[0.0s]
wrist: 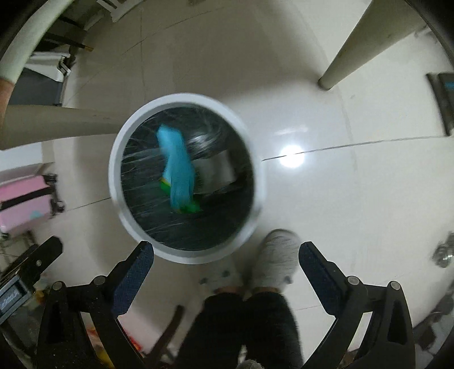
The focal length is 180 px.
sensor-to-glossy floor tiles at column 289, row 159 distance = 40.4 cm
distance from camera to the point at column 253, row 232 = 46.6 cm
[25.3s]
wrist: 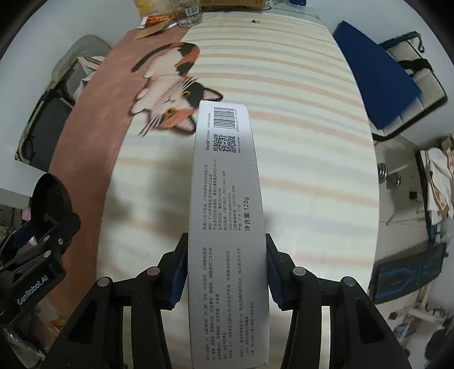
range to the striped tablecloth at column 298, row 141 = 22.4 cm
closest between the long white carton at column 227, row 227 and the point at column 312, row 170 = the long white carton at column 227, row 227
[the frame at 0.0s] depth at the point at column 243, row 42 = 34.9 cm
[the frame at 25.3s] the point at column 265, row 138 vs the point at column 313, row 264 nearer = the point at column 313, row 264
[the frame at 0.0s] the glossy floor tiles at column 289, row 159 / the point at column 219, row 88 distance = 25.3 cm
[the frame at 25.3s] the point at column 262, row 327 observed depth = 7.6 cm
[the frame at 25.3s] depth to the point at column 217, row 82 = 25.7 cm
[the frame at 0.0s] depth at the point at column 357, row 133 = 35.1 cm
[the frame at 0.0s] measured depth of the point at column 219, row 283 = 43.3 cm
